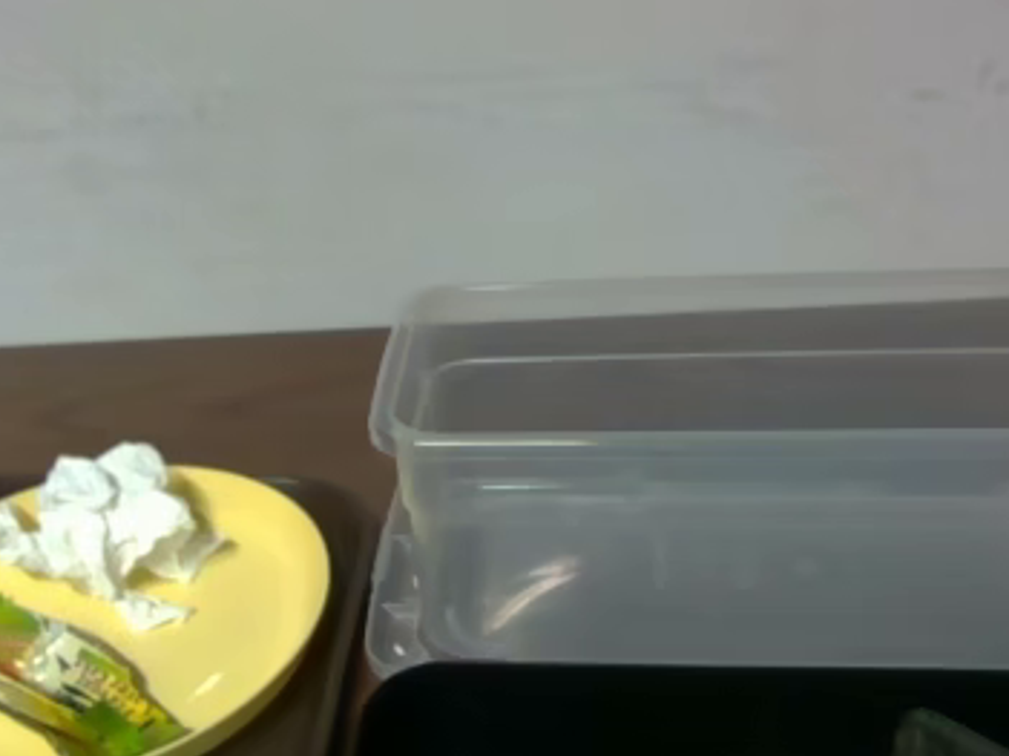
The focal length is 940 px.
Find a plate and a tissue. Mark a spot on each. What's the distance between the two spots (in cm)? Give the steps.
Plate: pixel (219, 659), depth ≈ 34.7 cm
Tissue: pixel (110, 530), depth ≈ 37.1 cm
Offset in the image plane ≈ 6.7 cm
Depth offset = 37.1 - 34.7 = 2.4 cm
Straight-line distance = √(offset in the image plane² + depth offset²) = √(6.7² + 2.4²) = 7.1 cm
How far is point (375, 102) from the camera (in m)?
0.55
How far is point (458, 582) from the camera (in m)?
0.37
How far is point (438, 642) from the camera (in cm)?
34.7
